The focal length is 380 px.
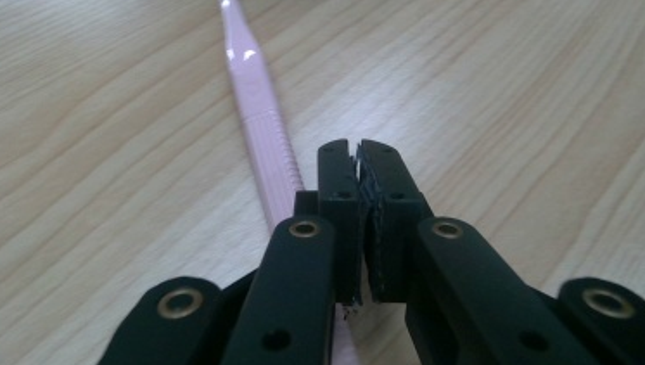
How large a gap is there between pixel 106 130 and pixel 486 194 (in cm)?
12.2

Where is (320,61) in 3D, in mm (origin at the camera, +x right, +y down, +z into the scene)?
(-1, -43, 134)

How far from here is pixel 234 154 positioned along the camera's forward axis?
118 millimetres

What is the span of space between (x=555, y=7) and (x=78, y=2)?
0.187 metres

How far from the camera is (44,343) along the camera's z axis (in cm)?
9.5

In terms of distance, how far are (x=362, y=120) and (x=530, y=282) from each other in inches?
2.80

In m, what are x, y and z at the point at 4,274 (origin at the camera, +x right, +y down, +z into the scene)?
(-0.084, 0.024, 0.100)

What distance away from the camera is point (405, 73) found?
134 mm

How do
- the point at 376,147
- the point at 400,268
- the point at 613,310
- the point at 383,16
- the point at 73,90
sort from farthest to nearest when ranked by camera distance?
the point at 383,16
the point at 73,90
the point at 376,147
the point at 400,268
the point at 613,310

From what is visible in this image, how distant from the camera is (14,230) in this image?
0.105 m

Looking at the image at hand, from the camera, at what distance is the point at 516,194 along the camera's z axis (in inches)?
4.67

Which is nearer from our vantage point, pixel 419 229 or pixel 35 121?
pixel 419 229

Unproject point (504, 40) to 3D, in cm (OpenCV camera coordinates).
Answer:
(7.1, -5.5, 14.4)

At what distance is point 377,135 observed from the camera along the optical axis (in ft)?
0.406

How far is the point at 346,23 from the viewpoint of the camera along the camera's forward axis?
0.465 ft

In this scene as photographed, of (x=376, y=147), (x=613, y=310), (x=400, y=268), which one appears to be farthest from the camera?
(x=376, y=147)

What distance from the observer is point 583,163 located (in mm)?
125

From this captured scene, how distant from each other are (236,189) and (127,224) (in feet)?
0.104

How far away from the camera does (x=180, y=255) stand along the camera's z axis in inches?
4.14

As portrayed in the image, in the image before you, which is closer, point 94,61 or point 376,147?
point 376,147

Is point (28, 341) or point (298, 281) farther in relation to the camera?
point (28, 341)

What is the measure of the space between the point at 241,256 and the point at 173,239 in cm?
2.0

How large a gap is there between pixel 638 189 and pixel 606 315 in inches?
3.72
